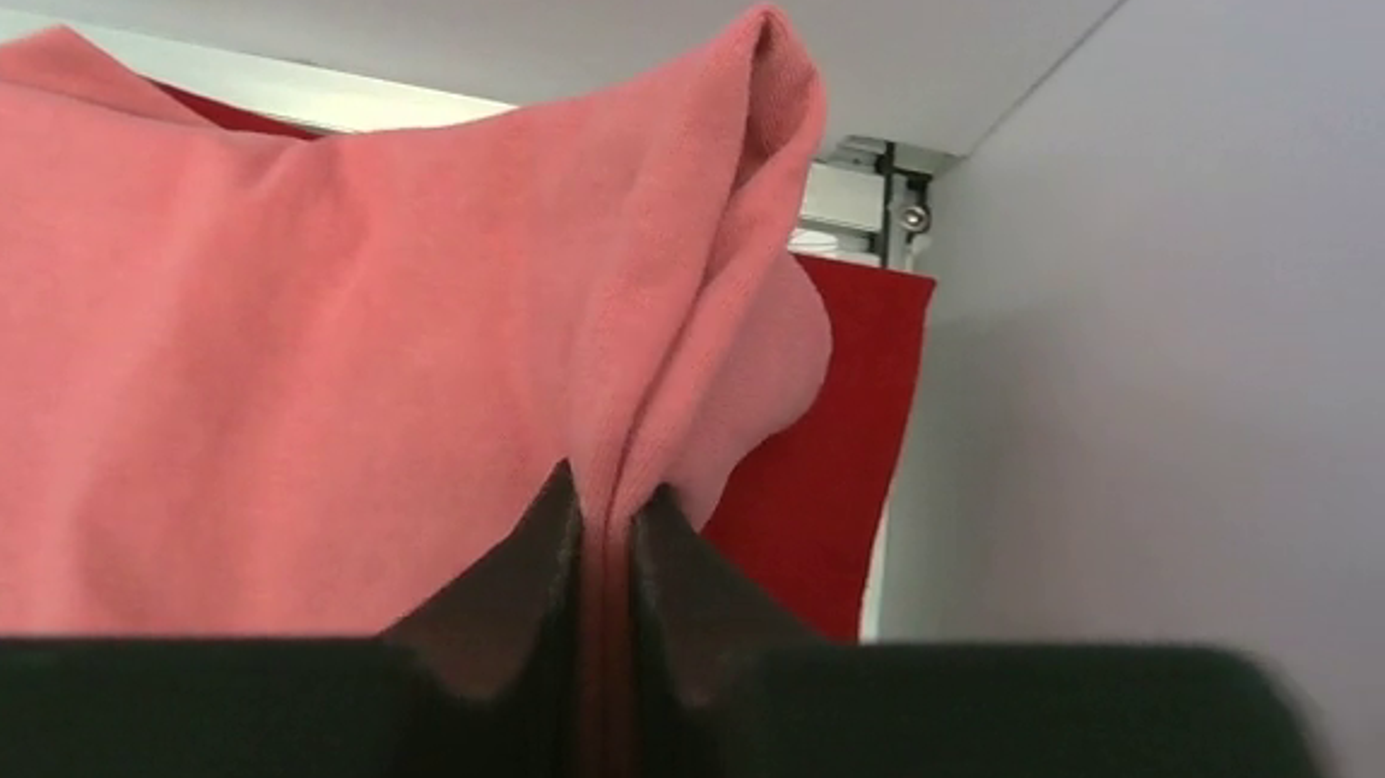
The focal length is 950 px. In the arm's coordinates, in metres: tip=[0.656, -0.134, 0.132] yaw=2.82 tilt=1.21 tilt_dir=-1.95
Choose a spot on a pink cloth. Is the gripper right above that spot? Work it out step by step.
Pink cloth: at (189, 376)
Where the gripper would land: (606, 479)
Error right in the picture: about -0.078 m
Error up in the picture: about 0.026 m
Picture right, in the arm's axes = (cos(yaw), sin(yaw)) = (cos(2.82), sin(2.82)) = (-0.949, 0.316)
Picture up, in the arm's axes = (-sin(yaw), cos(yaw)) = (-0.316, -0.949)
Move = error right * picture right + error up * picture up = -0.078 * (-0.949, 0.316) + 0.026 * (-0.316, -0.949) = (0.066, -0.049) m
New position = tip + move = (0.656, -0.134) + (0.066, -0.049) = (0.722, -0.183) m
Distance to move = sqrt(0.066^2 + (-0.049)^2) = 0.082 m
Lined up (within 0.02 m)? 0.082 >= 0.02, so no
